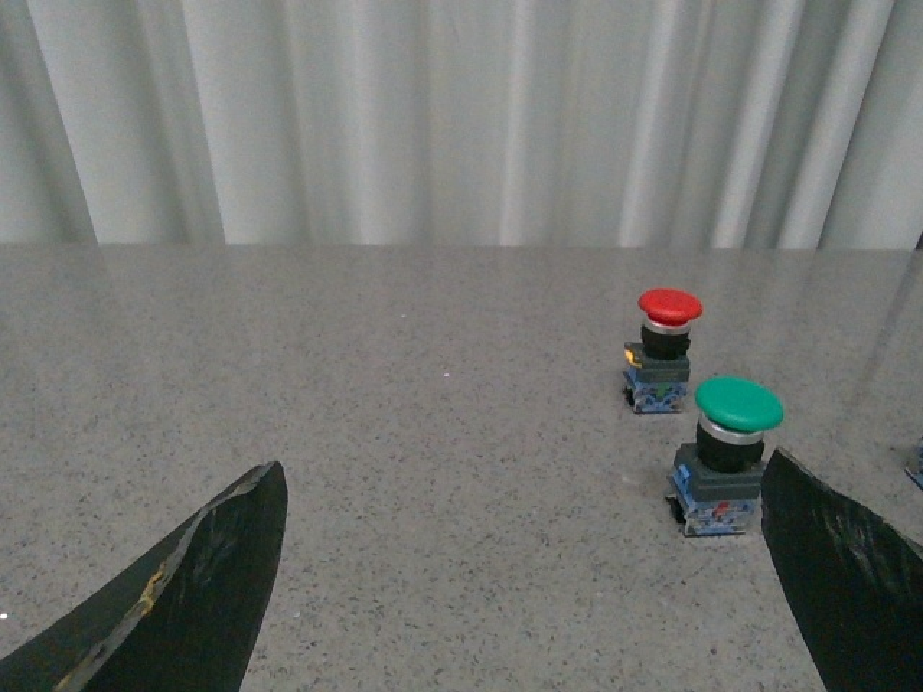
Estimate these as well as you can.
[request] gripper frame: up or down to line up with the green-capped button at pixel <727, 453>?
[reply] down
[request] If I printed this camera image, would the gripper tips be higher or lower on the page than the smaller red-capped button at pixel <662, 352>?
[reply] lower
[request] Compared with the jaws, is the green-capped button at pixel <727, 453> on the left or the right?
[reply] right
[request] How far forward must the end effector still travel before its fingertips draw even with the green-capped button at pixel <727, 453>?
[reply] 13 cm
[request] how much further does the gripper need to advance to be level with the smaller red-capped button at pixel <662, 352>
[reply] 23 cm
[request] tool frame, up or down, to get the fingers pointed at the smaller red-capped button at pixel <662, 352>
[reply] down
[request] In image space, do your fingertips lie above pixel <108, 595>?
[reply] yes
